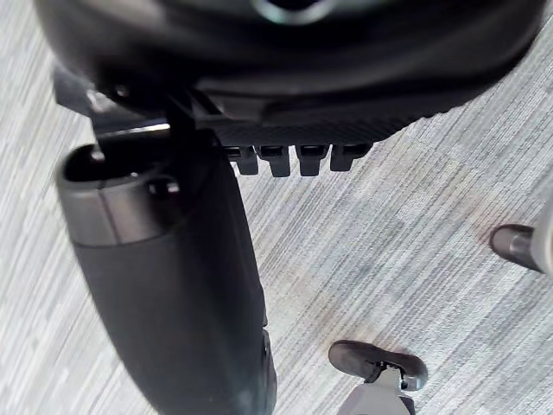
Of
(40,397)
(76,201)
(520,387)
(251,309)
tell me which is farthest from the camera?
(40,397)

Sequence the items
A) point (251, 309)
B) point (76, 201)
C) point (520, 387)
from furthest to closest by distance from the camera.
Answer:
point (520, 387)
point (251, 309)
point (76, 201)

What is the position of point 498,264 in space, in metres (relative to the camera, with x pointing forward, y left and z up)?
(0.482, -0.403, -0.097)

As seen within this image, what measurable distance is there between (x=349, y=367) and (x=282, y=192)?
0.409 m

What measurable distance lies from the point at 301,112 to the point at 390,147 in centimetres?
56.3

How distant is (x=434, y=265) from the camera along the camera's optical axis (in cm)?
51.5

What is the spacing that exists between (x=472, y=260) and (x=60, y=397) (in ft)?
4.577

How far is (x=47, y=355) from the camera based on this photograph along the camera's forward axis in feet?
3.337

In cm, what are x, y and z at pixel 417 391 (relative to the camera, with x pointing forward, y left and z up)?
(51.3, -27.0, -35.4)

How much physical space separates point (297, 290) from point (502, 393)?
42.4cm

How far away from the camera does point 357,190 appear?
0.574m

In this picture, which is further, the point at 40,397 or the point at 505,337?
the point at 40,397

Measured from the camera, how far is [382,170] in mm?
560

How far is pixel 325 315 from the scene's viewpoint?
0.579 metres

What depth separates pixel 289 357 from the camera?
0.605 metres

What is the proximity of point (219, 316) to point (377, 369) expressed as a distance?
58.5 cm

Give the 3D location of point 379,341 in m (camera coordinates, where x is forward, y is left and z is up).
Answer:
(0.537, -0.203, -0.268)

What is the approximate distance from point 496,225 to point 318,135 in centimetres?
57.4

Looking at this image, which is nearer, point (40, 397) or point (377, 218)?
point (377, 218)

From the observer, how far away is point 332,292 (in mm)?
578

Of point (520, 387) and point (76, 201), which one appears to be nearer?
point (76, 201)

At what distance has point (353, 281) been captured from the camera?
1.848 ft

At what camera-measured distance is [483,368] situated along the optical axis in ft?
1.586
